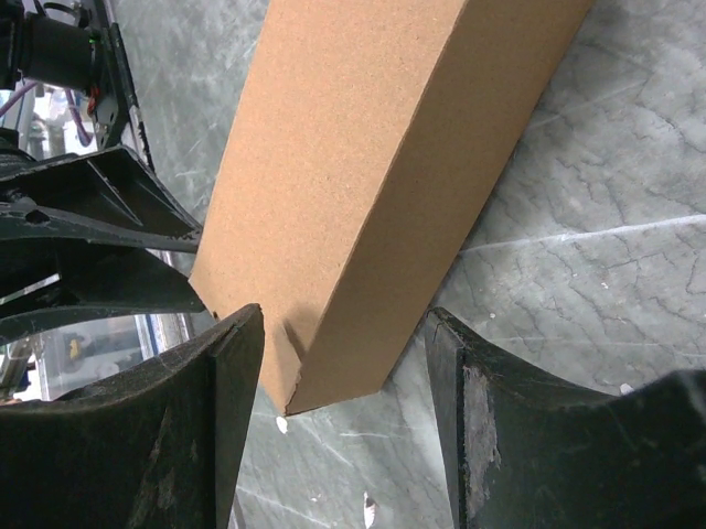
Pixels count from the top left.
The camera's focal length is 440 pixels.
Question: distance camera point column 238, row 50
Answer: The camera is 27.8 centimetres from point column 238, row 50.

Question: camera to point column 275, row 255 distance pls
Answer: Estimated at 15.9 centimetres.

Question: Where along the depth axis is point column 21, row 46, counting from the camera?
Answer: 39.0 centimetres from the camera.

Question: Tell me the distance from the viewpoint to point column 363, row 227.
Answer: Around 13.0 centimetres.

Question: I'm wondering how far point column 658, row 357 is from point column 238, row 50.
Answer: They're about 27.9 centimetres apart.

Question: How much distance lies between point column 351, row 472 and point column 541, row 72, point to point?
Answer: About 18.8 centimetres, straight-line.

